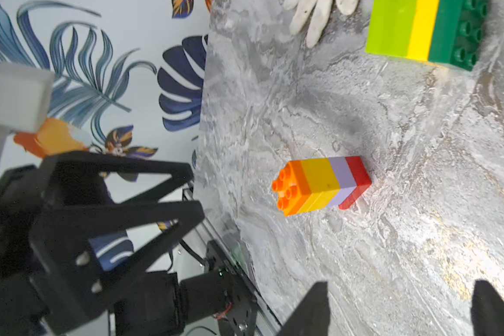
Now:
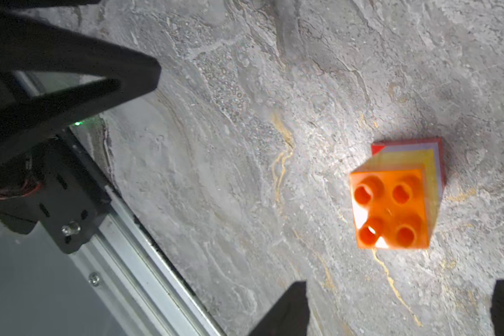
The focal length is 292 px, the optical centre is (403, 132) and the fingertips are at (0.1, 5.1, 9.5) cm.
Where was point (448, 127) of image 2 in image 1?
[360, 147]
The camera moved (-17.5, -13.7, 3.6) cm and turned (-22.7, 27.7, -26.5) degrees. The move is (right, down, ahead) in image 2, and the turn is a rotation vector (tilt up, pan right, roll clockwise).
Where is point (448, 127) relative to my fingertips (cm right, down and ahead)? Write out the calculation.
Same point in image 1: (360, 147)
Lens distortion: small
Without the rotation = (360, 147) rotated by (22.7, -27.7, 26.5) degrees = (212, -51)
Shift in x = 212 - 448 = -236 px
Pixels from centre = 212 - 403 = -191 px
Depth = (focal length * move right - pixels from centre * move ahead) / shift = (292 * (-17.5) - (-191) * 3.6) / (-236) = (-5110 - (-687.6)) / (-236) = -4422.4 / (-236) = 18.7 cm
Right of the camera = (x - centre x) * depth / focal length = (448 - 403) * 18.7 / 292 = 2.9 cm
Down from the camera = (y - centre y) * depth / focal length = (127 - 132) * 18.7 / 292 = -0.3 cm
From the fingertips = (right, down, depth) - fingertips = (2.9, -0.3, 18.7) - (0.1, 5.1, 9.5) = (2.8, -5.4, 9.2) cm
Between the fingers? no
